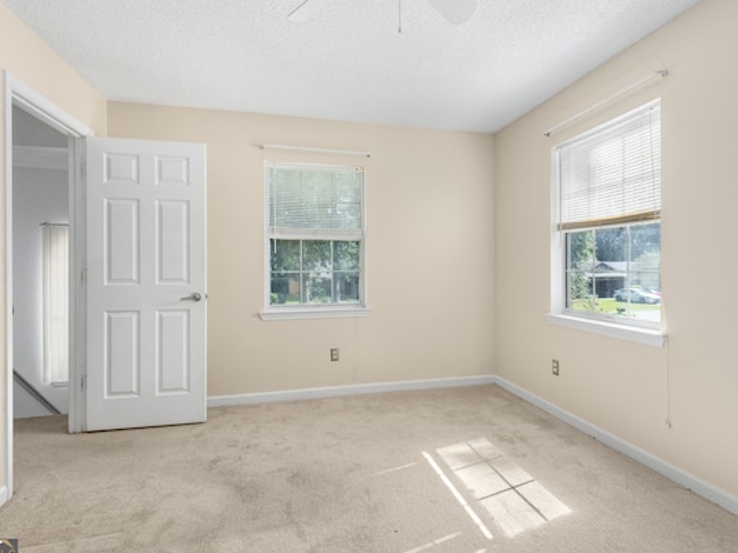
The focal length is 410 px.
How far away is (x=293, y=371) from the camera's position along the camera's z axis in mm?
3687

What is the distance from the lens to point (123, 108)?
333cm

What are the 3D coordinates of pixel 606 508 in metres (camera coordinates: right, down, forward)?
(1.14, 1.12, 2.00)

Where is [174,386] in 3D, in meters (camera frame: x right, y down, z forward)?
(-1.45, 0.83, 3.11)

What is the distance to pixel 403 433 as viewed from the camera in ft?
9.57

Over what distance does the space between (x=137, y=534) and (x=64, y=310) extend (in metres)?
3.83

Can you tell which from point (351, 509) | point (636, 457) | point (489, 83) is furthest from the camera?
point (489, 83)

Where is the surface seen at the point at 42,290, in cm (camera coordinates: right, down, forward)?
(-362, 15, 461)

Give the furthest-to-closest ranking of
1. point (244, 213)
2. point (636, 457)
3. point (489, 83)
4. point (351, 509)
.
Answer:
point (244, 213) > point (489, 83) > point (636, 457) > point (351, 509)

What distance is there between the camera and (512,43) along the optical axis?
96.9 inches

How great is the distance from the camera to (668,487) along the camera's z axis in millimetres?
2189

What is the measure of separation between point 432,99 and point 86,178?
2.64 metres

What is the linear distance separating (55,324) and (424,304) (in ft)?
13.4

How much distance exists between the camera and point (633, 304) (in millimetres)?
2625

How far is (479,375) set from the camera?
4.13 metres

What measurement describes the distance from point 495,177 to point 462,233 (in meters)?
0.67

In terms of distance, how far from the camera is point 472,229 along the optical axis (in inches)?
161

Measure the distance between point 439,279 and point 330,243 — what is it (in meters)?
1.11

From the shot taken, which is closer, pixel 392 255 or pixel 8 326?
pixel 8 326

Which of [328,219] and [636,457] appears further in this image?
[328,219]

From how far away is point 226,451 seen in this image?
2653 mm

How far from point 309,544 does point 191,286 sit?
2045 mm

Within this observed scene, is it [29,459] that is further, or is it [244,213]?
[244,213]
